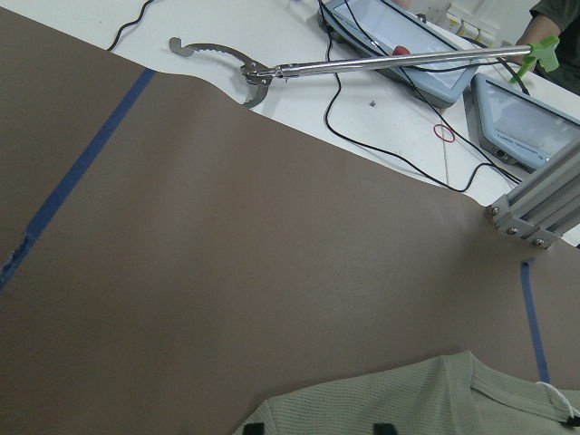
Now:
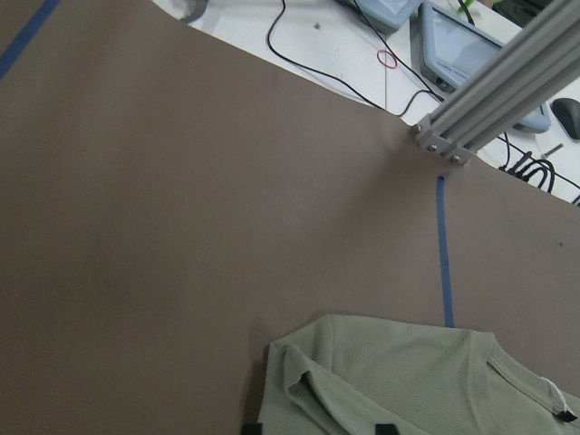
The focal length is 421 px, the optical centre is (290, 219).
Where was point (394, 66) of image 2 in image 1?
[452, 140]
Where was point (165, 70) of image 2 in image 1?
[236, 159]
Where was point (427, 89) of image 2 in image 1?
[488, 162]
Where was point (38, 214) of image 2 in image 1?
[111, 319]
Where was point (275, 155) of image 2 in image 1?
[349, 244]
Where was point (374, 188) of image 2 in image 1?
[454, 278]
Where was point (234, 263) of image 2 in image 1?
[312, 370]
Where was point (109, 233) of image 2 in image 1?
[182, 338]
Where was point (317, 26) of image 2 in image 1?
[373, 104]
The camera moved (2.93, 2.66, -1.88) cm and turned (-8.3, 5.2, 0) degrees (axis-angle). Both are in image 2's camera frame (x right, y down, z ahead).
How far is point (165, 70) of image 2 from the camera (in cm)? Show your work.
In image 1: (236, 159)
Lens distortion: small
With the camera's turn undone = (236, 159) rotated by (8.3, -5.2, 0) degrees = (194, 93)
Parallax in x = 194 - 165 = 29 px
Pixels from centre = 194 - 290 = -96 px
Depth = (focal length × move right - pixels from centre × move ahead) / parallax = (421 × 2.93 - (-96) × (-1.88)) / 29 = (1233.53 - 180.48) / 29 = 1053.05 / 29 = 36.3 cm
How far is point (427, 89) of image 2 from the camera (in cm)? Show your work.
In image 1: (488, 162)
Lens distortion: small
With the camera's turn undone = (488, 162) rotated by (8.3, -5.2, 0) degrees = (448, 102)
Parallax in x = 448 - 427 = 21 px
Pixels from centre = 448 - 290 = 158 px
Depth = (focal length × move right - pixels from centre × move ahead) / parallax = (421 × 2.93 - 158 × (-1.88)) / 21 = (1233.53 - (-297.04)) / 21 = 1530.57 / 21 = 72.9 cm
